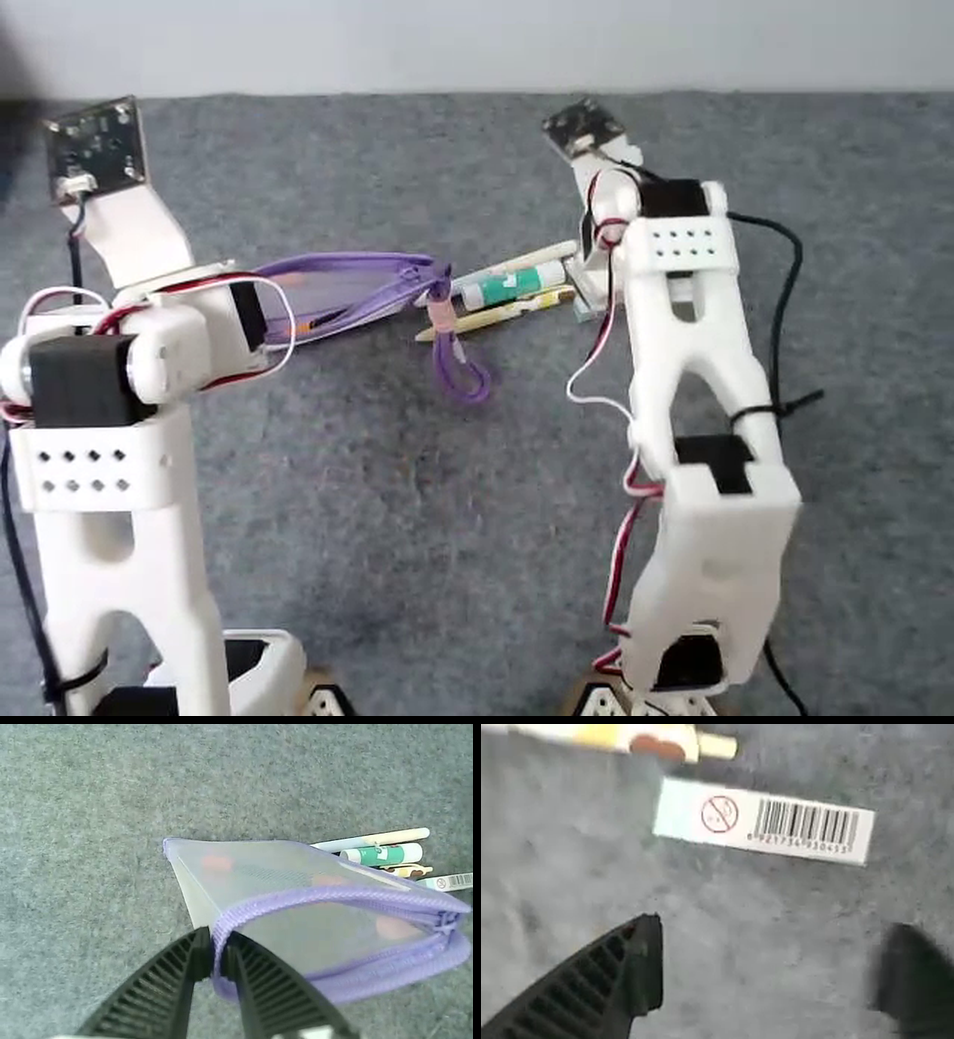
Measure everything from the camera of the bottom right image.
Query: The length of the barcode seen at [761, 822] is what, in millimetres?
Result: Around 28 millimetres, longest side.
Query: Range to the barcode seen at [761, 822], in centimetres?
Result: Somewhere near 17.3 centimetres.
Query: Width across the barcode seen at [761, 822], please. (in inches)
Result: The barcode seen at [761, 822]: about 0.4 inches.
